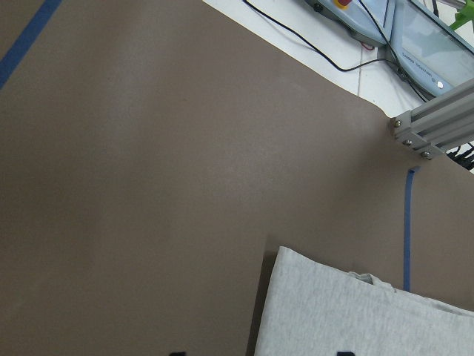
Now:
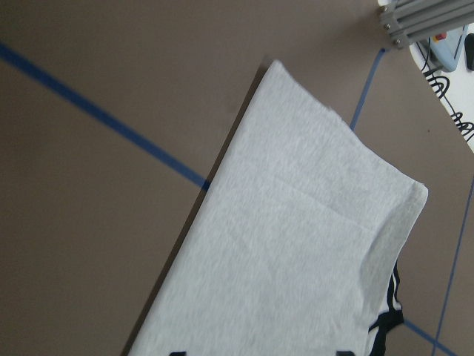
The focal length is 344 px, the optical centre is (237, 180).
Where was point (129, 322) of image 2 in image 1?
out of view
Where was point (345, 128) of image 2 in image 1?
[401, 301]
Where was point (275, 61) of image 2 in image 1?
[282, 250]
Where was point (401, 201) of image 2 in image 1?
out of view
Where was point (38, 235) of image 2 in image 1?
out of view
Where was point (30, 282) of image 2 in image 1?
out of view
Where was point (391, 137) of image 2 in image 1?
[460, 269]
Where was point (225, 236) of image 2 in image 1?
out of view
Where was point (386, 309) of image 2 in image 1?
out of view
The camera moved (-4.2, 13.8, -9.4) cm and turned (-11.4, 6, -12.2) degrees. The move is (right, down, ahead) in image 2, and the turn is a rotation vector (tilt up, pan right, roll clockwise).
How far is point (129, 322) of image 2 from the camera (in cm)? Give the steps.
Same point in image 1: out of view, so can't triangulate
Depth ≈ 28.8 cm
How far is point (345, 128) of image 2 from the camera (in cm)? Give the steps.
Same point in image 1: (401, 301)
Lens distortion: small
Corrected for the turn = (401, 301) rotated by (11.4, -6, 12.2) degrees = (332, 250)
Shift in y = 250 − 128 = 122 px
Pixels from centre = 250 − 180 = 70 px
Depth = (focal length × move down − pixels from centre × move ahead) / shift = (344 × 13.8 − 70 × (-9.4)) / 122 = (4747.2 − (-658)) / 122 = 5405.2 / 122 = 44.3 cm
